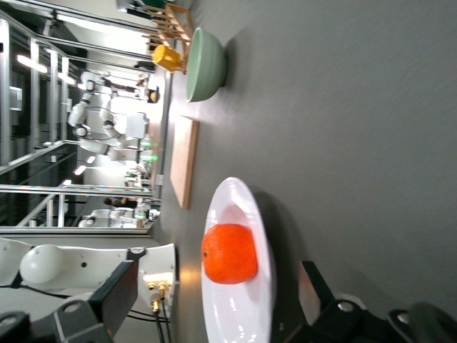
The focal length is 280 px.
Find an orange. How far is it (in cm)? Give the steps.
Pixel: (229, 257)
Endpoints: (229, 224), (229, 284)
Apparent size = 284 - 224 = 60 px
Physical size: about 6.3 cm
Distance from the camera = focal length * physical size / apparent size = 280 * 6.3 / 60 = 29.4 cm
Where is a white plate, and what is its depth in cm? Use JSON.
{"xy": [237, 310], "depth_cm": 32.2}
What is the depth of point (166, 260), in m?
0.79
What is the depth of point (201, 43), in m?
0.46
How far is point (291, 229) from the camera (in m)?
0.26
